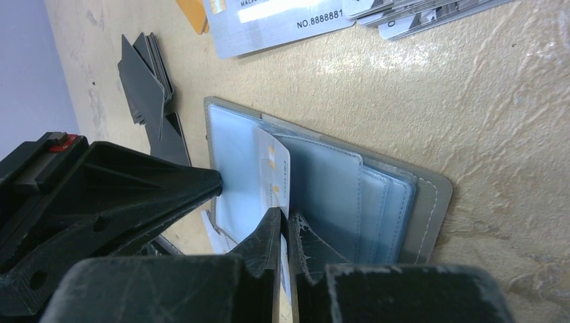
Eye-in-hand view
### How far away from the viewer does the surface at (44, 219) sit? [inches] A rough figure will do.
5

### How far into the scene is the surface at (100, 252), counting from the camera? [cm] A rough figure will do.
15

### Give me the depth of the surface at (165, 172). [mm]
194

